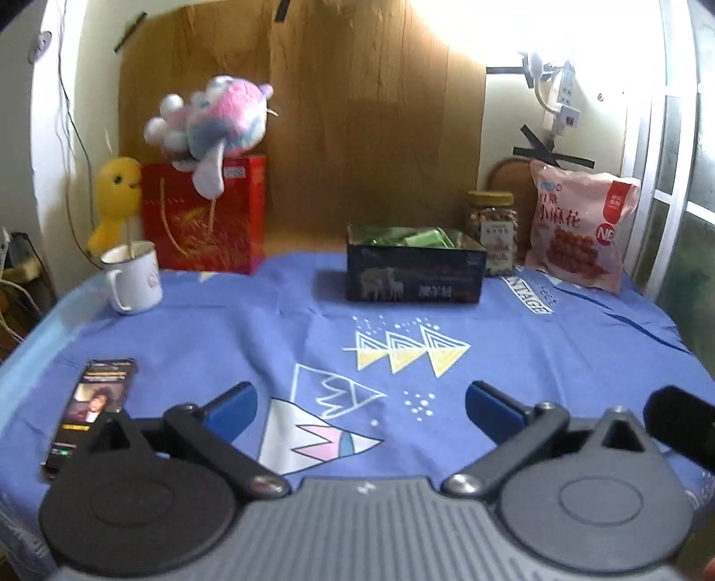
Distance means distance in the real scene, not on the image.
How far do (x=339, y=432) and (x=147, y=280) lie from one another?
0.348 meters

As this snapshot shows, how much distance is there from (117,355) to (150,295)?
119mm

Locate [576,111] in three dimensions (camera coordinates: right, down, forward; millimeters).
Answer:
(429, -401, 489)

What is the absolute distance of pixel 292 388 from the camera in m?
0.311

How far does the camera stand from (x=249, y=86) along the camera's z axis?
43.5cm

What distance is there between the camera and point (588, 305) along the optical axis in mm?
494

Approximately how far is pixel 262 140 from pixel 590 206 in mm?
640

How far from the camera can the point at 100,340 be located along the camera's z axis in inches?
13.28

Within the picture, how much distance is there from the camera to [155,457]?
6.1 centimetres

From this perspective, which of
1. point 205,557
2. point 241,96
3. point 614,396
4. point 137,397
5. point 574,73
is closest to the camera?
point 205,557

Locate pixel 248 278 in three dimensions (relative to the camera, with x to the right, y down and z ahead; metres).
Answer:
(-0.189, -0.047, 0.511)

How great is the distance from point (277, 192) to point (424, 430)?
1.687ft

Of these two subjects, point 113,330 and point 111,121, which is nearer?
point 113,330

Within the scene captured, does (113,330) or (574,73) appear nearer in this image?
(113,330)

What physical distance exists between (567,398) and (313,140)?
577 mm

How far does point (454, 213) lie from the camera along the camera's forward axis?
2.148ft

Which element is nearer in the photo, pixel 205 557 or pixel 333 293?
pixel 205 557

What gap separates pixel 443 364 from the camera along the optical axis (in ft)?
1.182

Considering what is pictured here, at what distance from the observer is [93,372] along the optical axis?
276mm

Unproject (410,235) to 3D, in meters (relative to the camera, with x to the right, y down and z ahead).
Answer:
(0.078, -0.125, 0.569)

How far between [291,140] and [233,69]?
0.196 m

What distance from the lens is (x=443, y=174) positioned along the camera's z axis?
2.009ft

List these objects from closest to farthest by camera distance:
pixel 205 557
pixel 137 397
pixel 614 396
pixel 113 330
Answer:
pixel 205 557, pixel 137 397, pixel 614 396, pixel 113 330
